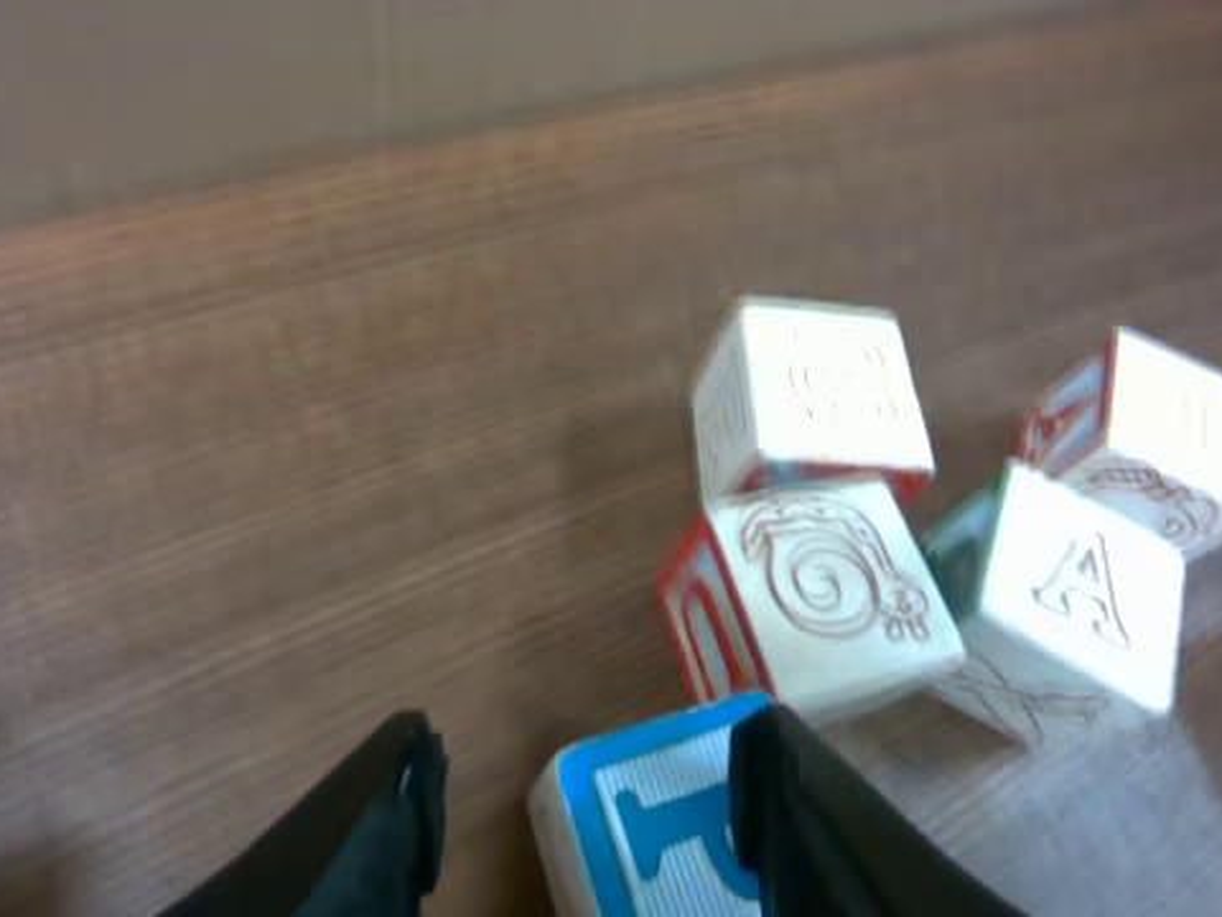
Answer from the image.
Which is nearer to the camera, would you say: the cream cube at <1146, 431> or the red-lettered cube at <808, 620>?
red-lettered cube
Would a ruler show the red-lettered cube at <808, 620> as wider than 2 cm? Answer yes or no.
Yes.
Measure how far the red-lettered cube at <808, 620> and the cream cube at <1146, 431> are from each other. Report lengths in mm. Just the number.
77
